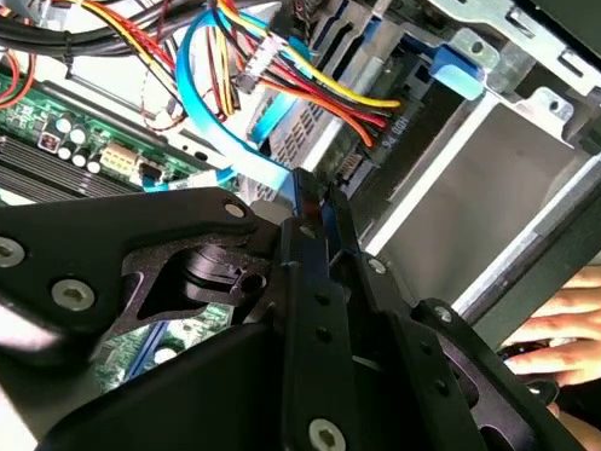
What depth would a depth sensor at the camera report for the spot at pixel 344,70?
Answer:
0.202 meters or so.
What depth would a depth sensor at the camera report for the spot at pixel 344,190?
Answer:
0.175 meters or so.
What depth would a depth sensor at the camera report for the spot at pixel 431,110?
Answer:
0.162 meters or so.
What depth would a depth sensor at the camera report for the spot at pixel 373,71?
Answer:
0.160 meters or so.
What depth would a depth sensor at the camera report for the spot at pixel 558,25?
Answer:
0.138 meters or so.
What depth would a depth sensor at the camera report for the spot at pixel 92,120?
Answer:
0.286 meters or so.
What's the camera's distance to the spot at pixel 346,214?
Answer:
Somewhere near 0.148 meters.
